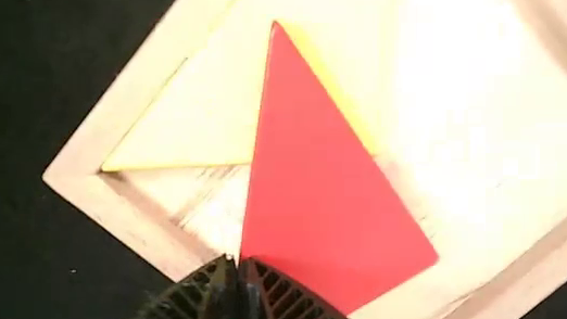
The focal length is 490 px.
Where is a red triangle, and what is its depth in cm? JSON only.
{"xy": [320, 193], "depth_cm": 12.7}
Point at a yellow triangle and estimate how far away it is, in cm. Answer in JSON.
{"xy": [213, 116], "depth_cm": 12.5}
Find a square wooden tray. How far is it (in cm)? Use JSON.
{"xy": [115, 208], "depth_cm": 13.2}
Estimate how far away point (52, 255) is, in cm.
13.7
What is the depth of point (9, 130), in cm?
12.6
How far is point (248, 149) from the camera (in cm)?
12.7
